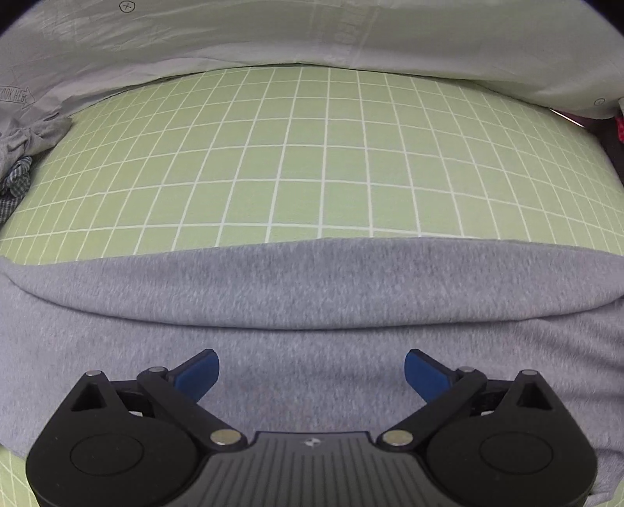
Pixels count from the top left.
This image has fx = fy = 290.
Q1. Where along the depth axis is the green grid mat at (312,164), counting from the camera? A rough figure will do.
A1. 22 centimeters.

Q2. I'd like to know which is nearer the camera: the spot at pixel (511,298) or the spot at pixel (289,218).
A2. The spot at pixel (511,298).

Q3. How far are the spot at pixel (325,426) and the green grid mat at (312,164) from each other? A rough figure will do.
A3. 19 centimeters.

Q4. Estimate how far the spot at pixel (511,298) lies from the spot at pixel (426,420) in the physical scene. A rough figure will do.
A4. 14 centimeters.

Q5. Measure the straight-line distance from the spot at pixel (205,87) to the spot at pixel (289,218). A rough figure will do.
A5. 25 centimeters.

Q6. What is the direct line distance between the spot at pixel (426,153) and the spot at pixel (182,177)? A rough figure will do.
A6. 21 centimeters.

